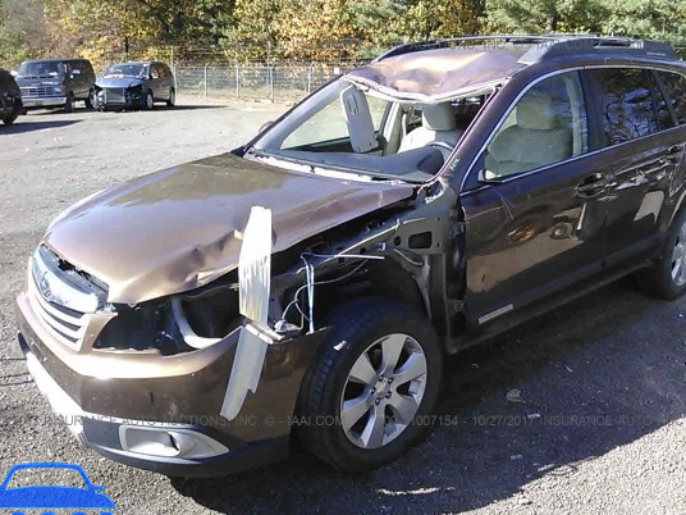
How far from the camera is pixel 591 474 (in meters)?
3.19

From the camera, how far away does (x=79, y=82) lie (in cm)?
2552

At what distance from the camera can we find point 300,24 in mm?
33272

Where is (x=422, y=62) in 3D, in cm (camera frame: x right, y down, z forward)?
(49, -119, 429)

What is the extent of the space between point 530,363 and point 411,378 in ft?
4.26

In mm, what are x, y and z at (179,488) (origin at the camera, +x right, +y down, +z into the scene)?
(-725, 1027, 3143)

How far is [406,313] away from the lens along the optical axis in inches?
125

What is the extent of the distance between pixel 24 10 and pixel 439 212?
178 ft

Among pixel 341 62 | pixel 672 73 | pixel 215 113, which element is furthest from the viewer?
pixel 341 62

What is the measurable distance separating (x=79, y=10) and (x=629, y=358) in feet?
131

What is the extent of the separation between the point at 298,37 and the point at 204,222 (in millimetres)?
31680

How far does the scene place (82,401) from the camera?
281 cm

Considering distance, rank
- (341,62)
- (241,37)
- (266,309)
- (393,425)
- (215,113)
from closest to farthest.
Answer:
(266,309) → (393,425) → (215,113) → (341,62) → (241,37)

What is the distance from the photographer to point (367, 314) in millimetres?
3037

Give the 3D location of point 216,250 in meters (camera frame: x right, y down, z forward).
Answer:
(-0.51, -0.03, 2.90)

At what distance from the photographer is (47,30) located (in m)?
46.7

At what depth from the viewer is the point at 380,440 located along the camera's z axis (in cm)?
317

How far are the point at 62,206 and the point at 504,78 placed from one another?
650 centimetres

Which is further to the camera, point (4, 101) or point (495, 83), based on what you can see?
point (4, 101)

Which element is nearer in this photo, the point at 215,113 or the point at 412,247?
the point at 412,247

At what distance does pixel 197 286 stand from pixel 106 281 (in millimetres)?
385

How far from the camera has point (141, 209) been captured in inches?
134

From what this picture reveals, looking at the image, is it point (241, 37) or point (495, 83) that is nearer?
point (495, 83)
